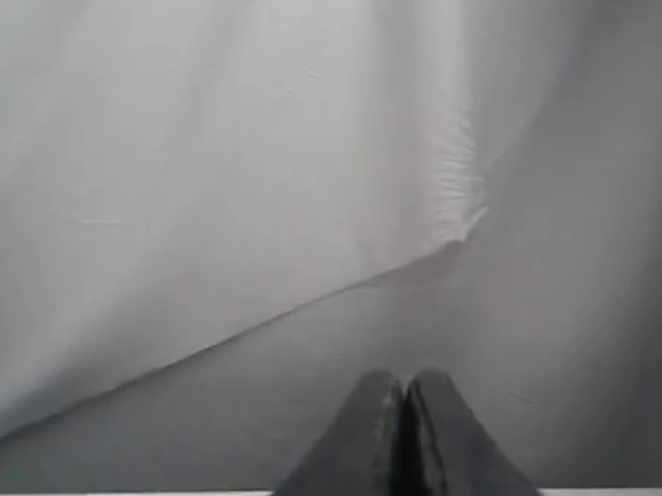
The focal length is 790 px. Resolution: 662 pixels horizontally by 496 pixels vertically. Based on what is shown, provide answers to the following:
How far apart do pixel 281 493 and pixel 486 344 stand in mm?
883

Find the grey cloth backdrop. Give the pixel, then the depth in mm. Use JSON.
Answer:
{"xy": [204, 137], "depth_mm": 883}

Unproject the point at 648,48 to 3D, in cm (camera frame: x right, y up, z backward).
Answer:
(33.9, 21.3, -82.9)

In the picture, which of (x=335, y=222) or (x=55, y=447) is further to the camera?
(x=55, y=447)

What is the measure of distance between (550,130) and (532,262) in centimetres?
15.4

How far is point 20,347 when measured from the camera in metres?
0.98

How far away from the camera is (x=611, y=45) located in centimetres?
83.0

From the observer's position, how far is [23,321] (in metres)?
0.97

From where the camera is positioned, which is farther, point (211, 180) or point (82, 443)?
point (82, 443)

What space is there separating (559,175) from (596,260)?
0.11 metres

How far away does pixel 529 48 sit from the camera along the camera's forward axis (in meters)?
0.83

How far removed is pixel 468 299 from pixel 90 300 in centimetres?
44.3

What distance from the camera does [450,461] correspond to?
0.281 feet

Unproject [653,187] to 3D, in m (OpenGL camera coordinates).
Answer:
(0.363, 0.069, -0.871)

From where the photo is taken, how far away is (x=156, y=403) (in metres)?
0.99

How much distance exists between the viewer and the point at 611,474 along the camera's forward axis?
974 millimetres

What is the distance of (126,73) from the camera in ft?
2.84
